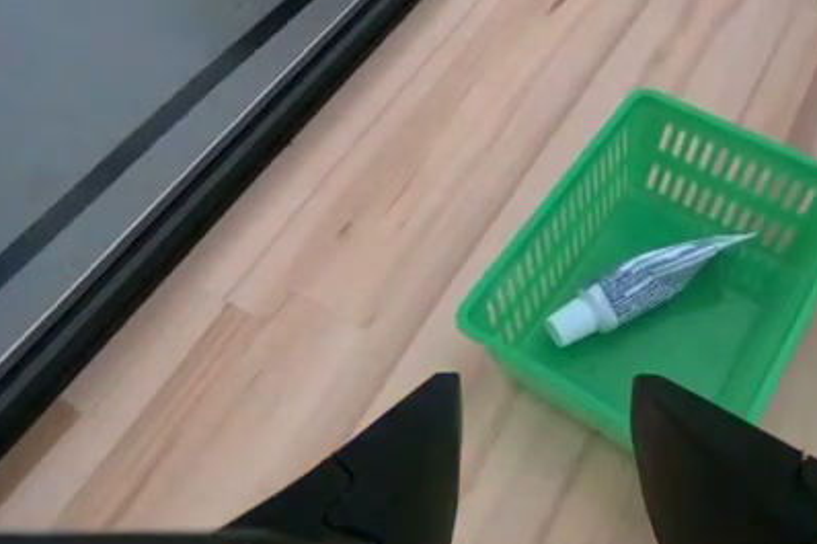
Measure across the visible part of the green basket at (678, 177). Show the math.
Actual size ≈ 11.2 cm
Edge pixels: (540, 209), (798, 341)
Apparent size = √((798 − 540)² + (341 − 209)²) = 290 px
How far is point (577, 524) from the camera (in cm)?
26.8
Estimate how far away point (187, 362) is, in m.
0.31
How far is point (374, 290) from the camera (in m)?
0.33
